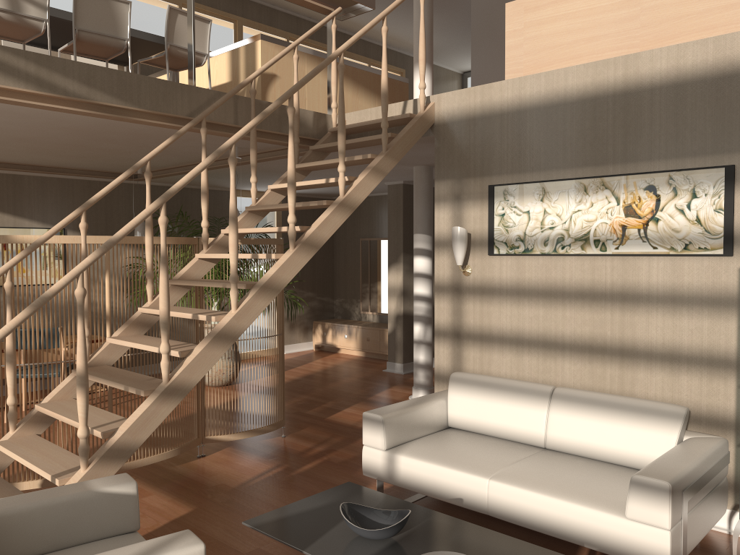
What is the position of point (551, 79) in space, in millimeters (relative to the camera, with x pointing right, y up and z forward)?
(1174, 1281, 4138)

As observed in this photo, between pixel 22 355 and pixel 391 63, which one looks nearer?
pixel 22 355

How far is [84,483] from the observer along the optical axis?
267cm

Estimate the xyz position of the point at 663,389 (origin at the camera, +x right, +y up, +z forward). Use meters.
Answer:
(1.71, -0.65, 3.73)

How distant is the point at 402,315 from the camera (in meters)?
8.01

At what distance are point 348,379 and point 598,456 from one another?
4.50 meters

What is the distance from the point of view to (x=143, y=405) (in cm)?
317

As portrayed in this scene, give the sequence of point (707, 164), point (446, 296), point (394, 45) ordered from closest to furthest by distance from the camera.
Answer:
point (707, 164) < point (446, 296) < point (394, 45)

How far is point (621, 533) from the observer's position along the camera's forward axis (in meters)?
2.79

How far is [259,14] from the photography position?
9144 millimetres

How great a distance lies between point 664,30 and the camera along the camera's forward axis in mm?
3846

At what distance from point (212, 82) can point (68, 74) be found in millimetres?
2971

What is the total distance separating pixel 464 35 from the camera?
34.9ft

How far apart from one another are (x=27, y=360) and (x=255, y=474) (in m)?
3.21

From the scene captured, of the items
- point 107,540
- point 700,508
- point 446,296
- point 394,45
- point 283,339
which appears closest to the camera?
point 107,540

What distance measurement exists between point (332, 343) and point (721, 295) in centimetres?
666

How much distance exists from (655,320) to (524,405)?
2.98 feet

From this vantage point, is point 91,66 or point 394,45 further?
point 394,45

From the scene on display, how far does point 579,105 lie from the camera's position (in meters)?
4.01

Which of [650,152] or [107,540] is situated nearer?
[107,540]

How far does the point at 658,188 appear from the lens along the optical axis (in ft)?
12.1

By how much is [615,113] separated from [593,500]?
2.26m

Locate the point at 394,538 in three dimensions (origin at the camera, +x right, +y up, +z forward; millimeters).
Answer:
(105, -1126, 2770)
